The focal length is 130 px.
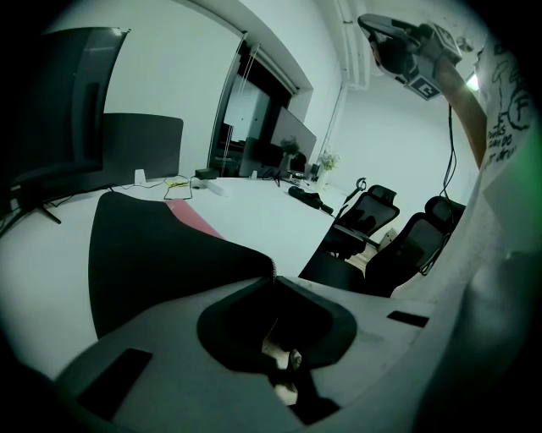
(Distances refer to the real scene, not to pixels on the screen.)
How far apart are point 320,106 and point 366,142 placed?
4.350 feet

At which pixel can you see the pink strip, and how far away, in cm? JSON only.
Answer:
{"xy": [194, 217], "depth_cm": 30.1}

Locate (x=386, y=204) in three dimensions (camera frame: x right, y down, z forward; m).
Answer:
(1.239, -0.121, 1.084)

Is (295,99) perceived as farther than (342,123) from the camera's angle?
No

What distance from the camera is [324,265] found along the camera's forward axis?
2.469 feet

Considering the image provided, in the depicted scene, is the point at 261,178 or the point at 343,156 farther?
the point at 343,156

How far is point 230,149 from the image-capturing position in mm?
972

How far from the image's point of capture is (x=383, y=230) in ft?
7.476

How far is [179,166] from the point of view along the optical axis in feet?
2.088

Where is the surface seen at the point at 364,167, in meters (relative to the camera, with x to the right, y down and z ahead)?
(1.848, -0.938, 2.091)

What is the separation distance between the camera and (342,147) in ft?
7.172

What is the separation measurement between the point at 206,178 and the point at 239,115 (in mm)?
770

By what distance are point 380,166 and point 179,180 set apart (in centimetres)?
301.1

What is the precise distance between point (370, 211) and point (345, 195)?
62.7 cm

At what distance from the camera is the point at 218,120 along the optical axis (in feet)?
2.300

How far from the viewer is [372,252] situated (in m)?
2.188

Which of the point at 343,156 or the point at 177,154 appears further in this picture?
the point at 343,156

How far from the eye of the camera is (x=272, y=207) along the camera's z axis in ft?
1.682
